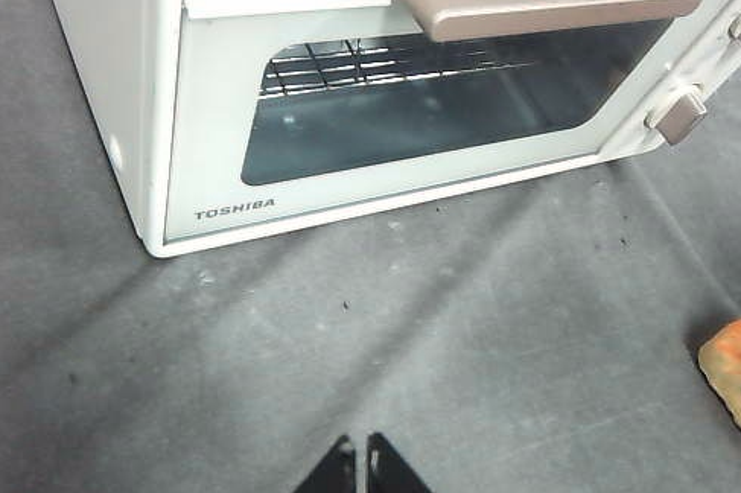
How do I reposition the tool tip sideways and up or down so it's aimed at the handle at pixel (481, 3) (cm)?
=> 4.1 to the right, 8.0 up
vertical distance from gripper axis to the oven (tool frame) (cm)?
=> 4.5 up
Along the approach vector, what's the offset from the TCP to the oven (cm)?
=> 34.2
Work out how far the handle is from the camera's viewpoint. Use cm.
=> 24.0
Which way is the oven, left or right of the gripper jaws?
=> left
